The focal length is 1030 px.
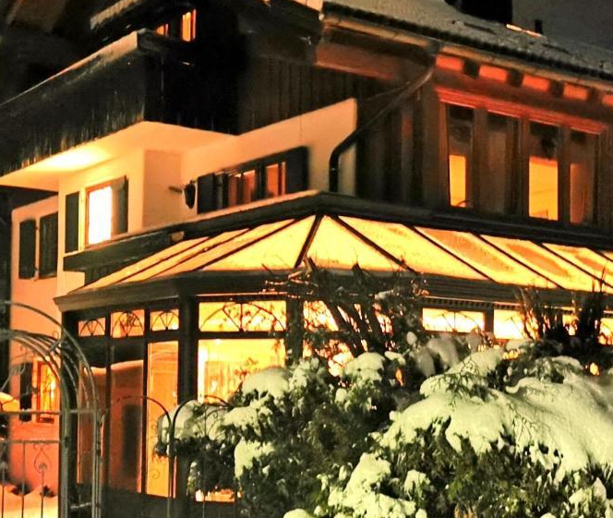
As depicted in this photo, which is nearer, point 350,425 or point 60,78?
point 350,425

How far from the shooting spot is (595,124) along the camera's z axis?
614 inches

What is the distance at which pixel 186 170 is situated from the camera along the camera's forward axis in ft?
55.1

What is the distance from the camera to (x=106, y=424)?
49.0 feet

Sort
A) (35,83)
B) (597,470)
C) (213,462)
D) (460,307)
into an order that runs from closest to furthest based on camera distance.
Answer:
(597,470), (213,462), (460,307), (35,83)

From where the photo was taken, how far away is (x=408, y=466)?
5559 millimetres

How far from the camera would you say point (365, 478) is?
5.54 metres

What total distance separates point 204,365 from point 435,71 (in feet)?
16.0

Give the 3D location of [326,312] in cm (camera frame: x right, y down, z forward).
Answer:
(16, 43, 827)

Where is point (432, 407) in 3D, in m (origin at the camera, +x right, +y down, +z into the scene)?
(0.69, 0.81, 5.60)

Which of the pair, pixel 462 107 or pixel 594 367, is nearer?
pixel 594 367

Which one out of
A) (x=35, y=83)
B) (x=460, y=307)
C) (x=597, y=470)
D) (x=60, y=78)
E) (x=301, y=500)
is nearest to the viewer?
(x=597, y=470)

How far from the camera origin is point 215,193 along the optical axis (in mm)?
15920

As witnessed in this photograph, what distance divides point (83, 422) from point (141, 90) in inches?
210

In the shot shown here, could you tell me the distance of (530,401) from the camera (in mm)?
5772

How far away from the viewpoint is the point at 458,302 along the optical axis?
12734 millimetres

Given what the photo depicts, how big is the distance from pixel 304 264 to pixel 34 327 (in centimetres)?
1183

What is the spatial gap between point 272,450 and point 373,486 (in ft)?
4.37

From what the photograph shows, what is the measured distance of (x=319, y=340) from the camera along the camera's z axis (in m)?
7.73

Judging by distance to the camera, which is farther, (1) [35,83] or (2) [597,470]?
(1) [35,83]

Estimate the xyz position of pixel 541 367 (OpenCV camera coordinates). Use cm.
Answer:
(147, 68, 642)

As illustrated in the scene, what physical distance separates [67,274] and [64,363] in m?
10.6

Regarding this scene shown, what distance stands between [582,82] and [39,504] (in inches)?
444
